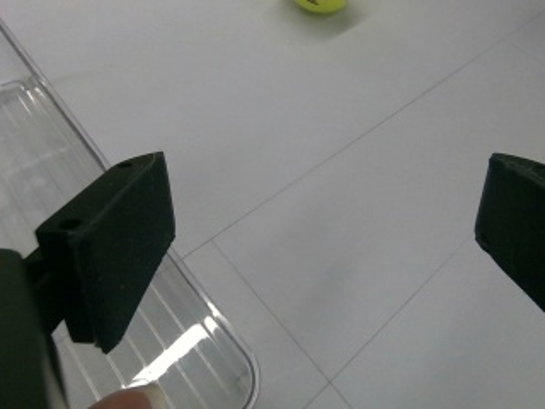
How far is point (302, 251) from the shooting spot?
194mm

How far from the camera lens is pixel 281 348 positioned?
0.17 metres

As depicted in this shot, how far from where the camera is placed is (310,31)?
0.30 m

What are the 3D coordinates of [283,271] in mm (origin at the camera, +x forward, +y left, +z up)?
(187, -6, -34)

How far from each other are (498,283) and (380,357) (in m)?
0.08

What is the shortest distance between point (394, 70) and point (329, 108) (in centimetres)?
7.0

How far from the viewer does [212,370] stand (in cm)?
16.2

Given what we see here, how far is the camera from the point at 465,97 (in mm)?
265

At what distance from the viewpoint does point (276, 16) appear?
30.5 centimetres

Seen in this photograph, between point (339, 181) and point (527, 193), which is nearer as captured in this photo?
point (527, 193)

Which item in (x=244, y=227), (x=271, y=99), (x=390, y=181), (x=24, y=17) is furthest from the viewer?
(x=24, y=17)

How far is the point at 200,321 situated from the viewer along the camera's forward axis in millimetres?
173

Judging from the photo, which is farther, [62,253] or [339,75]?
[339,75]

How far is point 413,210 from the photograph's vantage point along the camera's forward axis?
8.29 inches

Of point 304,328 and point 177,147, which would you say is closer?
point 304,328

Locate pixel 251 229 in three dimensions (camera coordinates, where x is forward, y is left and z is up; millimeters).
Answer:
(199, 11, -13)

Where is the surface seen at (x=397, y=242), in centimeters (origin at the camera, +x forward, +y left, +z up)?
(19.9, -7.0, -2.1)

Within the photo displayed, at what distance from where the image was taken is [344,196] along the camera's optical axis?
0.700ft

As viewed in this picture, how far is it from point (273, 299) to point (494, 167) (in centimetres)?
12.1

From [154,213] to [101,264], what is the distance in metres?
0.02

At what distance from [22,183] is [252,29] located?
0.637ft

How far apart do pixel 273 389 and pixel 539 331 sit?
13.7cm

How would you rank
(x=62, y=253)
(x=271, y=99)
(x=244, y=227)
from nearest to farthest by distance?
(x=62, y=253) < (x=244, y=227) < (x=271, y=99)
